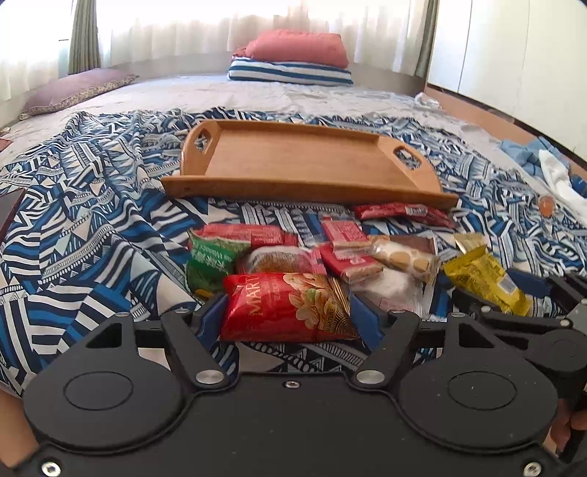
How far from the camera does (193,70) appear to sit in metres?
1.416

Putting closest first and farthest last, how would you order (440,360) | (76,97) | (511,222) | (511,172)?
1. (440,360)
2. (511,222)
3. (511,172)
4. (76,97)

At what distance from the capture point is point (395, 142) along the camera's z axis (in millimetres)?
470

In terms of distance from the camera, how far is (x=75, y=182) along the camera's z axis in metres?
0.265

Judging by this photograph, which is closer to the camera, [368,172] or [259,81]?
[368,172]

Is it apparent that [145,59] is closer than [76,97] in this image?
No

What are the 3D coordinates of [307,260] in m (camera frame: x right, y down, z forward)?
(0.011, 0.020, 0.191)

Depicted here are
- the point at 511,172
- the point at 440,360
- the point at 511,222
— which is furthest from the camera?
the point at 511,172

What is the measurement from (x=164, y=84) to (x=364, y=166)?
1.194 metres

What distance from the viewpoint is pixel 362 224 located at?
284 millimetres

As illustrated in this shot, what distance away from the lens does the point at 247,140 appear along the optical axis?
1.431 ft

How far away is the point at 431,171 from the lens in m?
0.367

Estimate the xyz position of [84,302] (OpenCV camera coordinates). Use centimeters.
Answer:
(-15.4, 5.3, 15.6)

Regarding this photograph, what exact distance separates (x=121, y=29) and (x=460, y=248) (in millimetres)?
2014

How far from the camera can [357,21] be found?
133.6 centimetres

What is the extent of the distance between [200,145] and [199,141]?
0.044 feet

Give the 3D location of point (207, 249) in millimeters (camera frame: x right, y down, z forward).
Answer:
(-60, 13, 187)

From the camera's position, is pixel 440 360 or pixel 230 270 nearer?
pixel 440 360

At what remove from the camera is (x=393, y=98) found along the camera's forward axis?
3.837 feet

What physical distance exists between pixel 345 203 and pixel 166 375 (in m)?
0.283

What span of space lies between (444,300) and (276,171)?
0.827 ft

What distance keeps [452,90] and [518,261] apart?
1.394 metres

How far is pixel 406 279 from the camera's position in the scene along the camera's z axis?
19.4 cm
